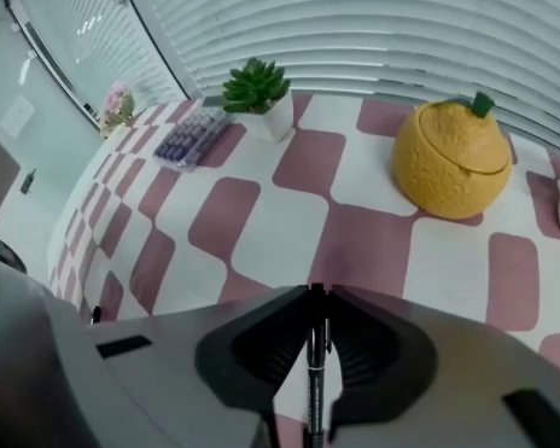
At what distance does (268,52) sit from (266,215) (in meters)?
0.258

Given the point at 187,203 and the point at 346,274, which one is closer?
the point at 346,274

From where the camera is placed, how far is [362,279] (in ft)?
0.409

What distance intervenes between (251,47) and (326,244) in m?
0.318

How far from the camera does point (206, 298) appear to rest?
0.552ft

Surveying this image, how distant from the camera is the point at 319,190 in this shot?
16.4cm

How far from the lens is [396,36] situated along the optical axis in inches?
4.48

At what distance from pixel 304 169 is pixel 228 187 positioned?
0.088 meters

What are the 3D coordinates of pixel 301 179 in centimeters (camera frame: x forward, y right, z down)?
(17.6, 2.0, -4.4)

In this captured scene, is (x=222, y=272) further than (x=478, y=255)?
Yes

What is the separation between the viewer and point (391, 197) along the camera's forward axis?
5.33 inches

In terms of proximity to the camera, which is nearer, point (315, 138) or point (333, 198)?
point (333, 198)

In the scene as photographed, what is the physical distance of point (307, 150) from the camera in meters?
0.187

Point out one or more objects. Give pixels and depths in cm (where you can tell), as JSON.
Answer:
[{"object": "checkered table", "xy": [359, 245], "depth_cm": 13.4}, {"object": "orange pot", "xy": [451, 160]}, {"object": "potted plant", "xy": [258, 91], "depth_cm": 16.2}, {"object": "black pen", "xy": [314, 378]}]

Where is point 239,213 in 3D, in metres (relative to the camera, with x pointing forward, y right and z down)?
(0.188, -0.041, -0.011)

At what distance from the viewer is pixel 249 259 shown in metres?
0.166

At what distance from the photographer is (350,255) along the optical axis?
134 millimetres

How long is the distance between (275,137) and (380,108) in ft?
0.453
